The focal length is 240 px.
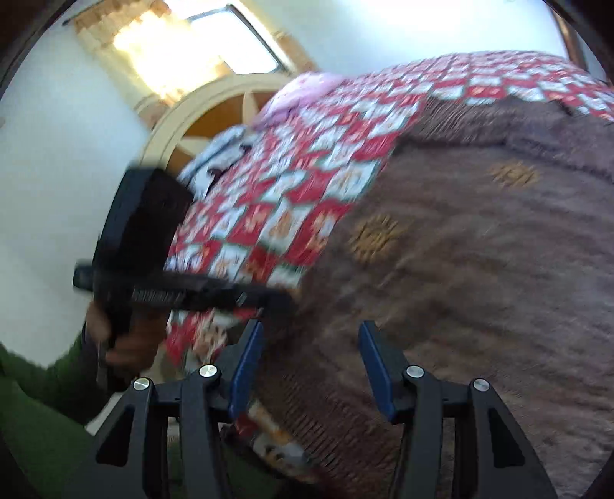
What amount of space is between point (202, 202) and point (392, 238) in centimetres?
80.6

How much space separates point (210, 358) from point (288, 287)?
126mm

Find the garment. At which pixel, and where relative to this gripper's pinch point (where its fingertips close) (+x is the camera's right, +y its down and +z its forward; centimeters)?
[480,269], offset (12.2, -3.3, 0.8)

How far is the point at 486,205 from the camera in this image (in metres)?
0.158

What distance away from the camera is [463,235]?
16.0 centimetres

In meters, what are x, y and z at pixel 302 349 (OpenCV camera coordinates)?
(-0.005, 0.068, 0.180)

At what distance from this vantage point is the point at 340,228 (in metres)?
0.252

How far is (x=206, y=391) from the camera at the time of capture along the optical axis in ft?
0.206

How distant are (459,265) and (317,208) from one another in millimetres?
206

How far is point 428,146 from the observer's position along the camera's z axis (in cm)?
25.2

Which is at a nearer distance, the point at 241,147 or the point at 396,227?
the point at 396,227

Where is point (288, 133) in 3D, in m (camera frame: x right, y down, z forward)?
(-0.084, -0.522, 0.836)

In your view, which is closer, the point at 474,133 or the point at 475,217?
the point at 475,217

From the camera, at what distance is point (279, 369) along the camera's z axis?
0.176 m

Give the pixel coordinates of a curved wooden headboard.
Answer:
(200, 115)

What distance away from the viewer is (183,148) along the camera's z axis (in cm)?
116.1

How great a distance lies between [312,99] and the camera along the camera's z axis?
3.741 feet

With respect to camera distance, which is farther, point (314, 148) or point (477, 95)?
point (314, 148)

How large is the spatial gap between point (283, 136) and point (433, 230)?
85.4 cm
